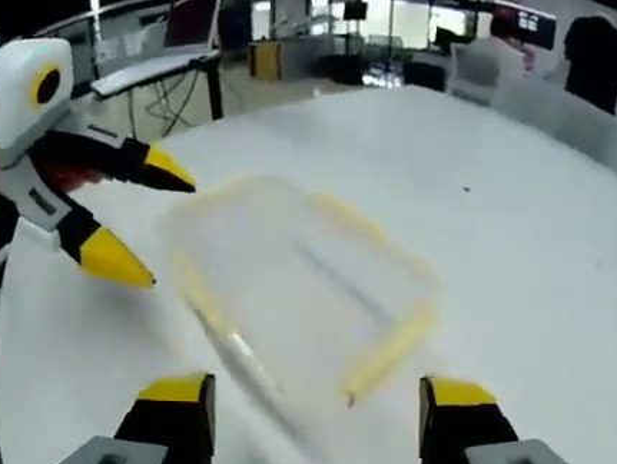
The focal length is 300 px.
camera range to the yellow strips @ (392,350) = 7.6 inches.
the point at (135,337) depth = 7.8 inches.
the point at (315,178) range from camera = 15.0 inches.
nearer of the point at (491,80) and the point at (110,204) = The point at (110,204).
